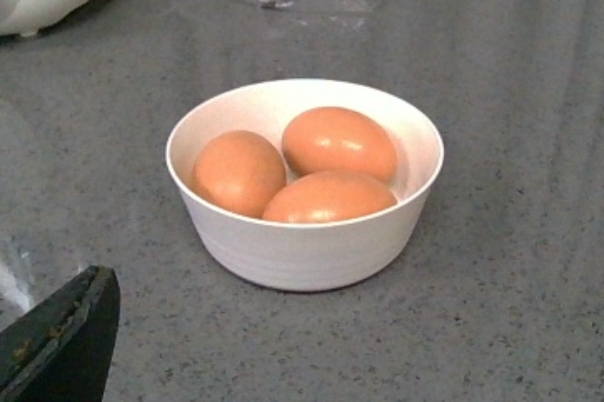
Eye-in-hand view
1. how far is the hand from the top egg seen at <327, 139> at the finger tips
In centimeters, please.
The top egg seen at <327, 139> sits 20.6 cm from the gripper's fingertips.
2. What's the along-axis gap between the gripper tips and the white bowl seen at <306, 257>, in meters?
Ignoring sideways offset, the white bowl seen at <306, 257> is ahead of the fingertips along the gripper's axis by 0.118 m.
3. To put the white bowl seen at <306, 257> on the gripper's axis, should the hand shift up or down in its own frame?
In the gripper's frame, pointing straight at the white bowl seen at <306, 257> requires the gripper to move down.
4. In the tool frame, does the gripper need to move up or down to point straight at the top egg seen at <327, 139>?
In the end effector's frame, the vertical direction toward the top egg seen at <327, 139> is down.
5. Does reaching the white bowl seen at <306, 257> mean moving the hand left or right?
Horizontally, the white bowl seen at <306, 257> is offset from the gripper to the left.
